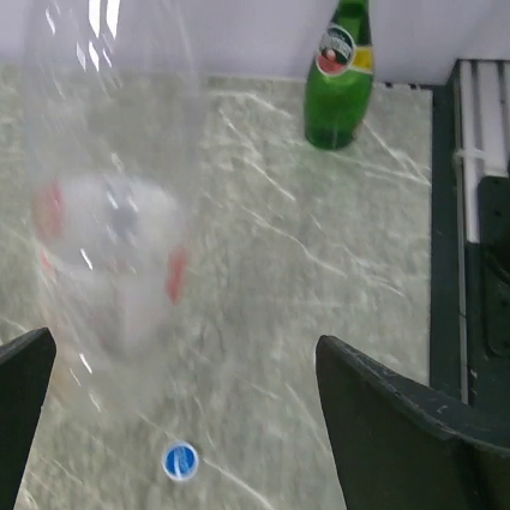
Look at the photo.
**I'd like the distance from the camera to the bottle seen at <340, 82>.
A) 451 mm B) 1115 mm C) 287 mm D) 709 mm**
A)

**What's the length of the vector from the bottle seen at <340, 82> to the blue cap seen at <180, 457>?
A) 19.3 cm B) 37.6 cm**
B)

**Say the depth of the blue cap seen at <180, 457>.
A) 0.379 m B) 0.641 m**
A)

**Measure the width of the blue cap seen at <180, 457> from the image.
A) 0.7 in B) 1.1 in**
B)

